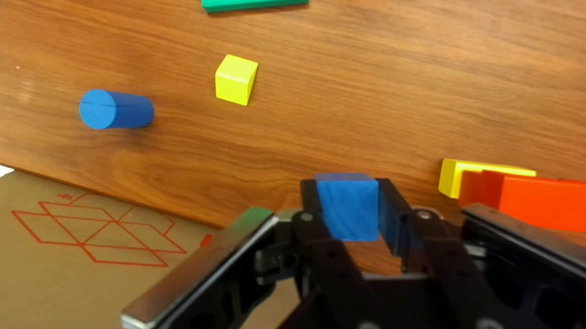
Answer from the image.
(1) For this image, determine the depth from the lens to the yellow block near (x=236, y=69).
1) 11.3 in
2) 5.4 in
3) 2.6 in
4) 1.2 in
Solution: 1
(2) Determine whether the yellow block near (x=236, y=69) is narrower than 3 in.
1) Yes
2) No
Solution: 1
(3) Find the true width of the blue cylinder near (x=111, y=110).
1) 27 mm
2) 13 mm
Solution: 1
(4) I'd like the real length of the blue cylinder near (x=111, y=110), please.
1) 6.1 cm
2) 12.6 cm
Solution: 1
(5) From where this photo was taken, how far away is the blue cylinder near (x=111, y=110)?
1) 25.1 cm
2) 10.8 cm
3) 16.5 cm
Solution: 1
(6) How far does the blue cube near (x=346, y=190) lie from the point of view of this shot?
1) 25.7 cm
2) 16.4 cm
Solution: 2
